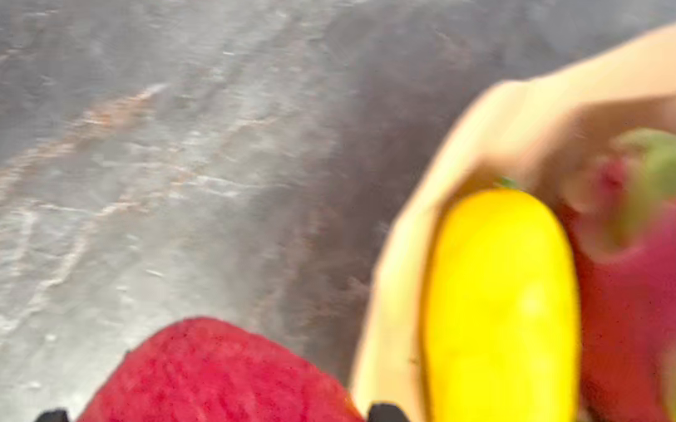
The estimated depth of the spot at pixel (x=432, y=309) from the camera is 23.0 centimetres.
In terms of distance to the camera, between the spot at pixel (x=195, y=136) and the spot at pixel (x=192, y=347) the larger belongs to the spot at pixel (x=195, y=136).
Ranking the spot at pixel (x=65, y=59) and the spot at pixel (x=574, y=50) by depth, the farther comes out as the spot at pixel (x=574, y=50).
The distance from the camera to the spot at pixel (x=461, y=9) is 26.7 centimetres.
